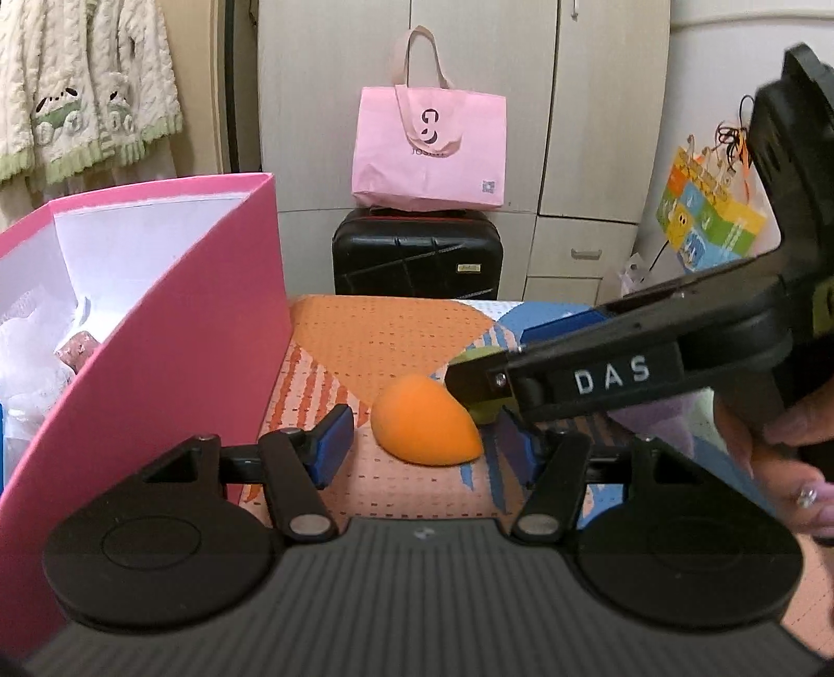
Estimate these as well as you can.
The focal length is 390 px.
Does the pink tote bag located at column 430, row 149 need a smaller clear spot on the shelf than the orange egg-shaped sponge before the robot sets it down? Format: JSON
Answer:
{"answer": "no"}
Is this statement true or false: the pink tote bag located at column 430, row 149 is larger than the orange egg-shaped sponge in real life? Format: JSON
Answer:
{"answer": "true"}
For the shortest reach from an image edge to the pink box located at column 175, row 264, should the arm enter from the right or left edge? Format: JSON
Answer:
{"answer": "left"}
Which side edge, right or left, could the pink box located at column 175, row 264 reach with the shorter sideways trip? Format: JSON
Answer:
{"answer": "left"}
